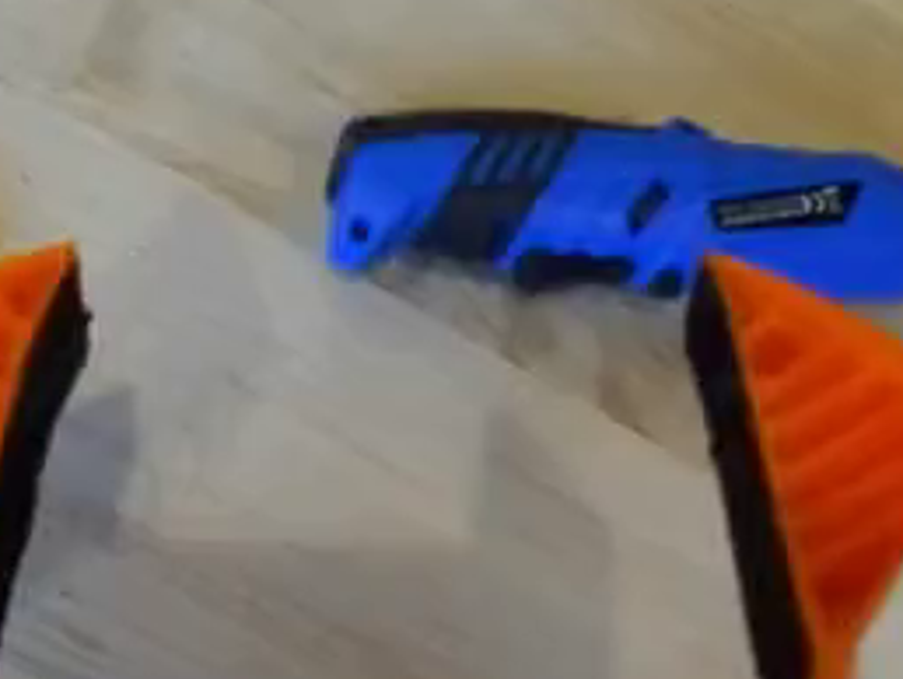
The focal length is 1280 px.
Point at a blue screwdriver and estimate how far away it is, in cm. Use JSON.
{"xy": [561, 201], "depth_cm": 34.7}
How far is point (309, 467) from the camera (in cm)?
36.0
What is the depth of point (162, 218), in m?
0.367
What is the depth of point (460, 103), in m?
0.403
